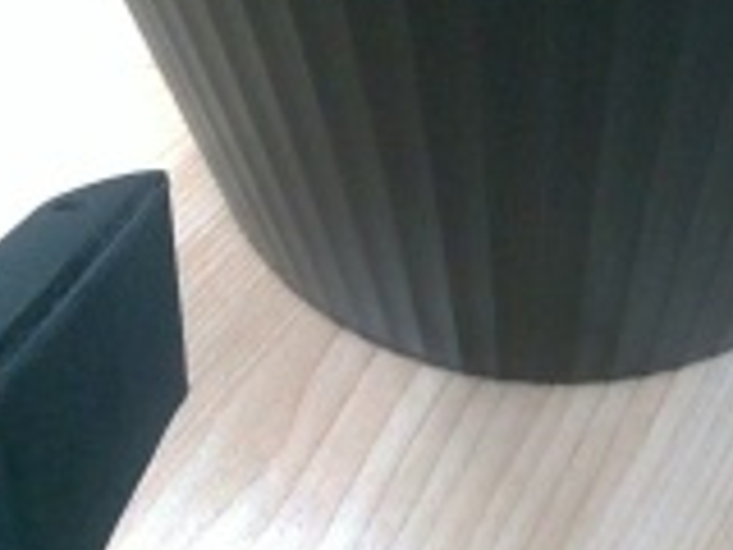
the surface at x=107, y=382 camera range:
3.5 in
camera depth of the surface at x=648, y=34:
5.2 in
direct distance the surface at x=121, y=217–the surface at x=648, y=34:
3.0 in
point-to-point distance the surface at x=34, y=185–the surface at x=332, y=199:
5.1 in
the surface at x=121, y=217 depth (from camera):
3.7 in
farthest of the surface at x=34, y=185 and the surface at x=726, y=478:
the surface at x=34, y=185
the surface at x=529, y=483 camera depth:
8.7 in
